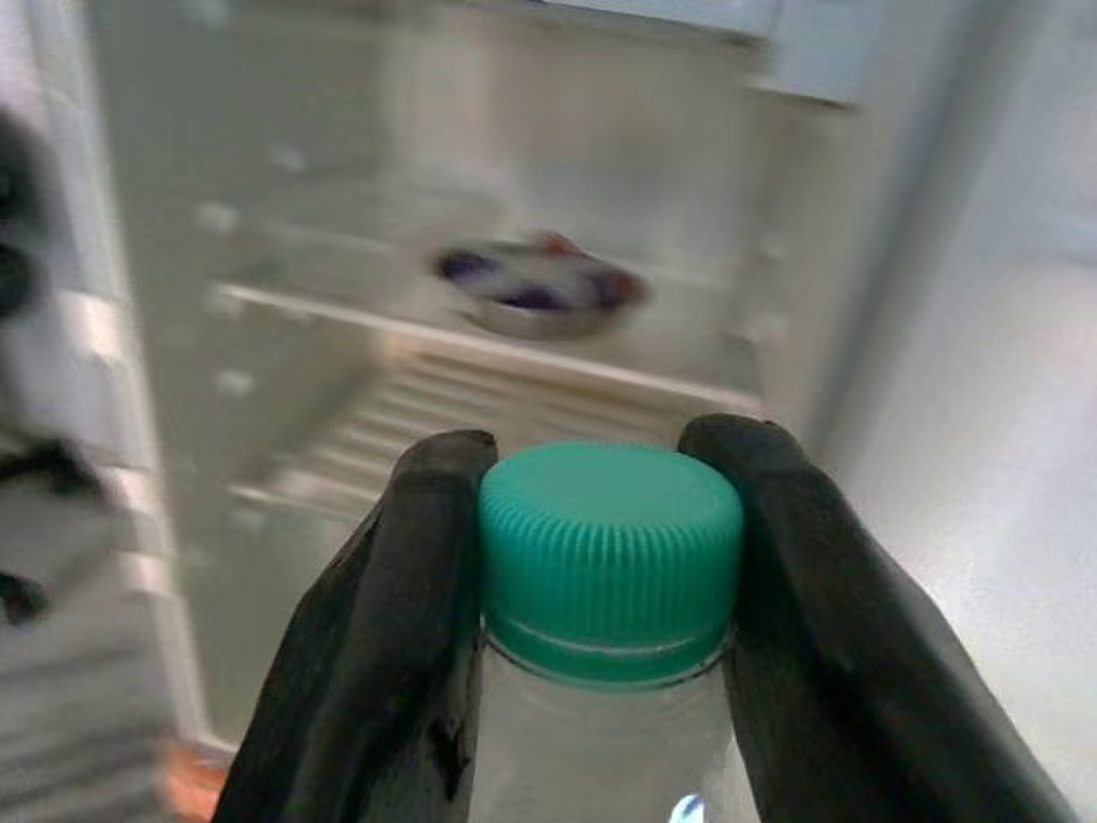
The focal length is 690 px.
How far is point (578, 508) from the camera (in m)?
0.07
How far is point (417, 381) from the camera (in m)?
0.76
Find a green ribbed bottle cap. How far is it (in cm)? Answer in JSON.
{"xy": [611, 539], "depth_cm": 6.8}
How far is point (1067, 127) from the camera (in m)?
0.14
